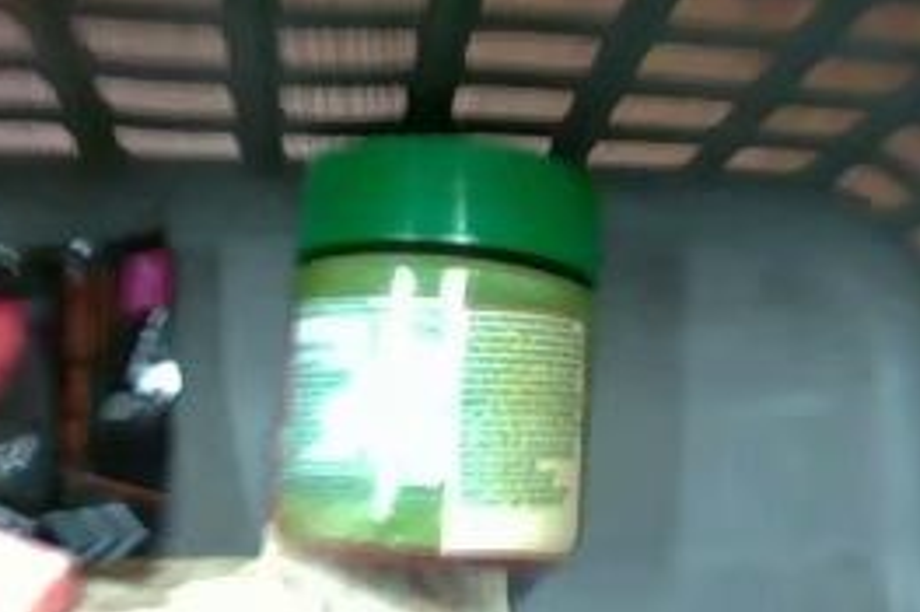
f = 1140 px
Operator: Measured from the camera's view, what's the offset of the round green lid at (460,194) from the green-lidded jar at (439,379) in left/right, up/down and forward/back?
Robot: right by 0.4 cm, up by 3.5 cm, forward by 0.1 cm
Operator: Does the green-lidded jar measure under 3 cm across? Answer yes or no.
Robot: no
